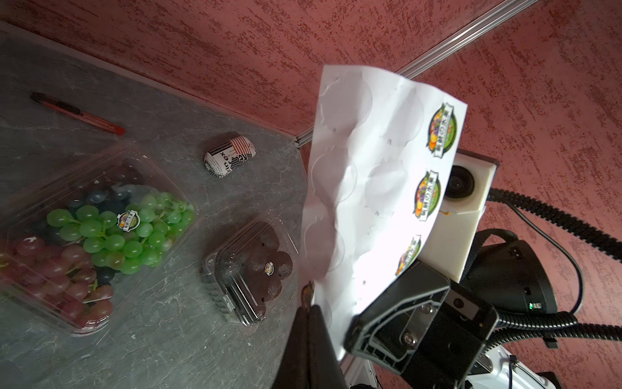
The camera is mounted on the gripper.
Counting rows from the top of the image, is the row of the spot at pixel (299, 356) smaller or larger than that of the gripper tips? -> Larger
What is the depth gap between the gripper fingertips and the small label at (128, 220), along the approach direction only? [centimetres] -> Around 16.0 centimetres
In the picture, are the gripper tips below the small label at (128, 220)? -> Yes
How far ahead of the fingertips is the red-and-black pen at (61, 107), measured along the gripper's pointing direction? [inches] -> Around 10.6 inches
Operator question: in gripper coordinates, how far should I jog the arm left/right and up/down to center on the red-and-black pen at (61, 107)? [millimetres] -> Left by 355 millimetres; up by 50 millimetres
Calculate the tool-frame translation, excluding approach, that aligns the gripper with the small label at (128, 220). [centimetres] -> Left by 21.9 centimetres; down by 6.0 centimetres
